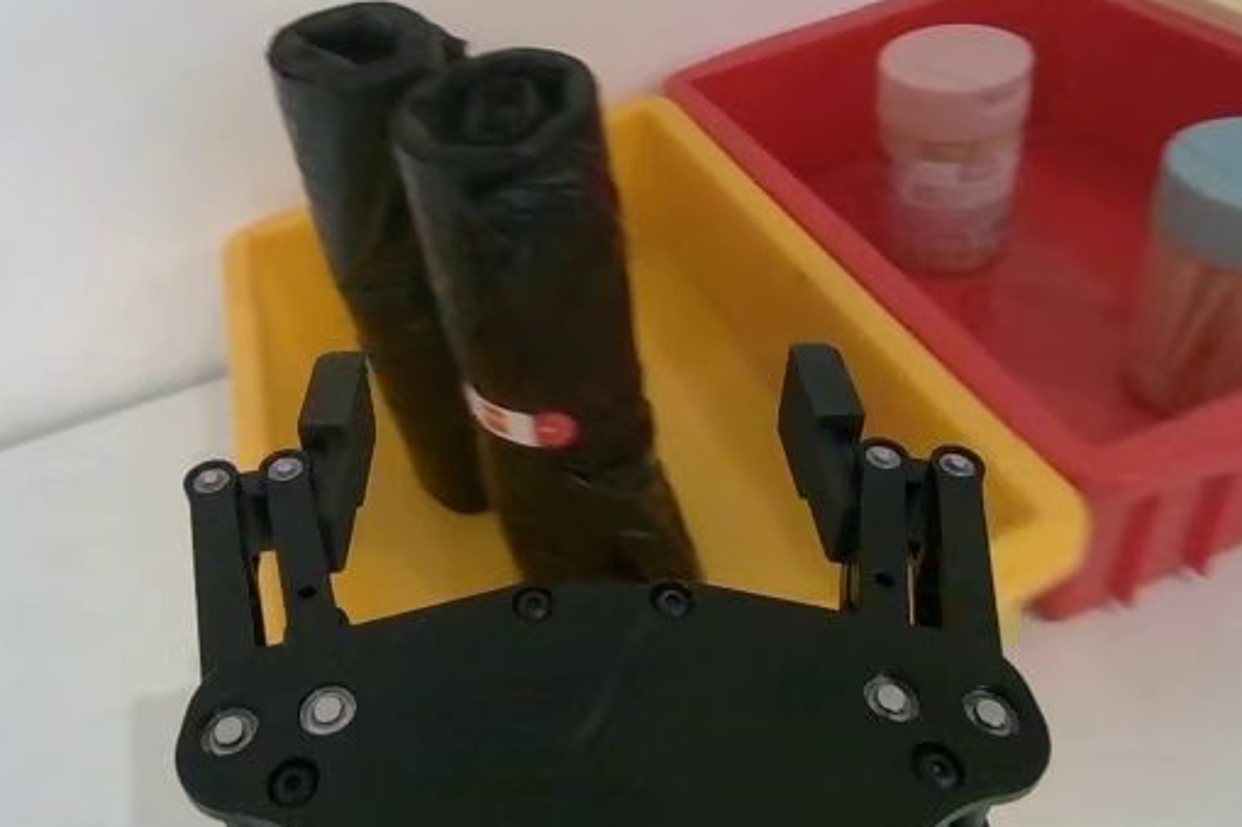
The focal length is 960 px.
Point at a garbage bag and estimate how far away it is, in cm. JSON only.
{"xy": [498, 137], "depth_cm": 18.4}
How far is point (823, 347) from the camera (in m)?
0.17
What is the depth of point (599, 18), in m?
0.37
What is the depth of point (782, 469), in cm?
31.1
